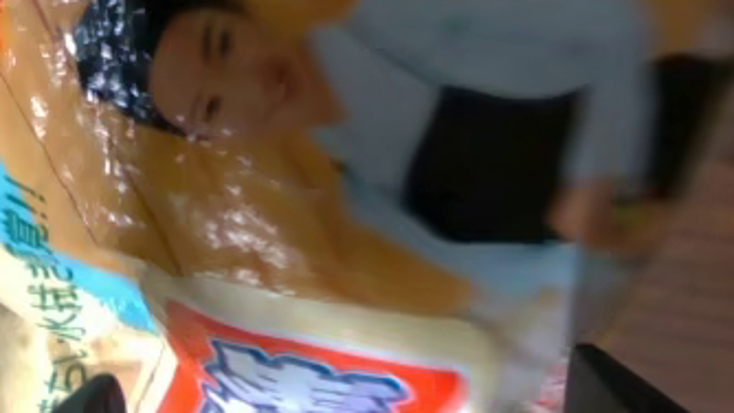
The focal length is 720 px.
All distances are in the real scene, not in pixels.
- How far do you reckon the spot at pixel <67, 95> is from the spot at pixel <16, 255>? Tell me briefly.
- Around 30 millimetres.
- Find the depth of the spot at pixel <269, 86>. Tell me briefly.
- 77 millimetres or so.
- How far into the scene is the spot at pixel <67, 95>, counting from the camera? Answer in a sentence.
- It's roughly 80 millimetres from the lens.
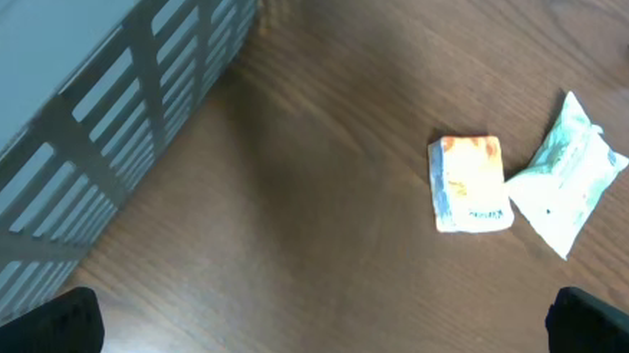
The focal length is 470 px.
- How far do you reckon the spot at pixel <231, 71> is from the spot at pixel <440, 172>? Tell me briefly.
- Around 185 millimetres.
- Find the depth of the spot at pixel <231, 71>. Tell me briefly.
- 373 millimetres or so.
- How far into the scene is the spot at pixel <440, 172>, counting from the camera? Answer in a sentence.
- It's roughly 370 millimetres from the lens.
